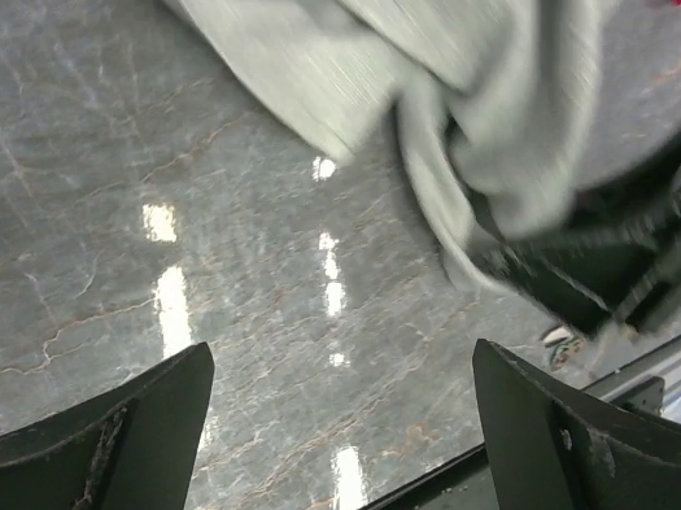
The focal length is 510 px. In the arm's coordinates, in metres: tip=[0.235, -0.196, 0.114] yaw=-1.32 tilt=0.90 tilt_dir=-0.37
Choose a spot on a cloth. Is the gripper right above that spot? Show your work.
Cloth: at (485, 62)
Spot straight below the gripper: (203, 296)
Error right in the image ≈ 0.144 m
Error up in the image ≈ 0.115 m
Image right, in the arm's axes = (cos(yaw), sin(yaw)) = (cos(-1.32), sin(-1.32)) = (0.248, -0.969)
Image up, in the arm's axes = (-sin(yaw), cos(yaw)) = (0.969, 0.248)
Move = error right × image right + error up × image up = 0.144 × (0.248, -0.969) + 0.115 × (0.969, 0.248) = (0.147, -0.111) m
New position = tip + move = (0.235, -0.196) + (0.147, -0.111) = (0.382, -0.307) m
Length of the move = √(0.147² + (-0.111)²) = 0.184 m
Lined up (within 0.02 m)? 0.184 ≥ 0.02, so no
